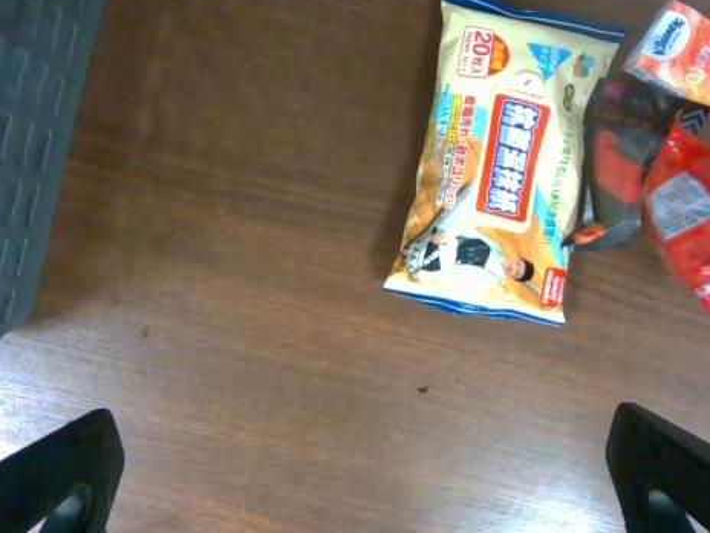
Query: Please say whether the yellow pack appears left or right of the small orange packet at pixel (684, 34) in the photo.
Result: Left
Query: In the photo, does the yellow pack lie right or left of the dark small packet at pixel (631, 112)?
Result: Left
Query: To get the dark small packet at pixel (631, 112) onto the yellow pack, is the required image direction down or up?
Result: Down
